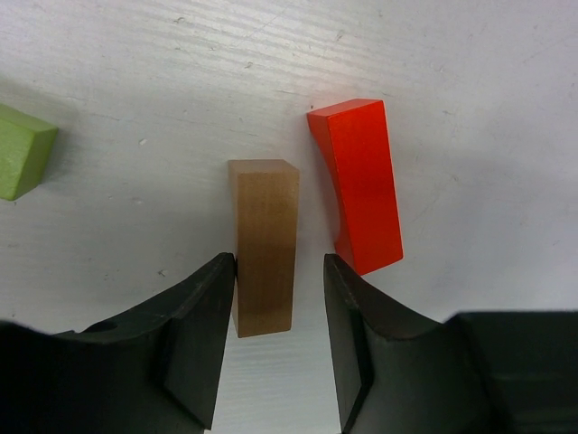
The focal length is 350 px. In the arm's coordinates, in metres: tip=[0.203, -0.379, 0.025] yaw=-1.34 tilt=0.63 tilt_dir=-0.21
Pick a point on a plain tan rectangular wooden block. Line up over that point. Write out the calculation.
Plain tan rectangular wooden block: at (264, 237)
Spot straight below the gripper: (274, 275)
Offset right in the picture ≈ -0.005 m
Offset up in the picture ≈ 0.018 m
Picture right, in the arm's axes = (cos(yaw), sin(yaw)) = (cos(-1.34), sin(-1.34)) = (0.229, -0.973)
Picture up, in the arm's axes = (-sin(yaw), cos(yaw)) = (0.973, 0.229)
Move = offset right · picture right + offset up · picture up = -0.005 · (0.229, -0.973) + 0.018 · (0.973, 0.229) = (0.016, 0.009) m
Goal = tip + move = (0.203, -0.379) + (0.016, 0.009) = (0.219, -0.370) m
Distance to move = √(0.016² + 0.009²) = 0.018 m
Lined up before the move (within 0.02 m)? 0.018 < 0.02, so yes
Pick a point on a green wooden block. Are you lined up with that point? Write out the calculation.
Green wooden block: at (20, 161)
Spot straight below the gripper: (274, 275)
Offset right in the picture ≈ -0.084 m
Offset up in the picture ≈ 0.050 m
Picture right, in the arm's axes = (cos(yaw), sin(yaw)) = (cos(-1.34), sin(-1.34)) = (0.229, -0.973)
Picture up, in the arm's axes = (-sin(yaw), cos(yaw)) = (0.973, 0.229)
Move = offset right · picture right + offset up · picture up = -0.084 · (0.229, -0.973) + 0.050 · (0.973, 0.229) = (0.029, 0.093) m
Goal = tip + move = (0.203, -0.379) + (0.029, 0.093) = (0.232, -0.286) m
Distance to move = √(0.029² + 0.093²) = 0.097 m
Lined up (within 0.02 m)? 0.097 ≥ 0.02, so no
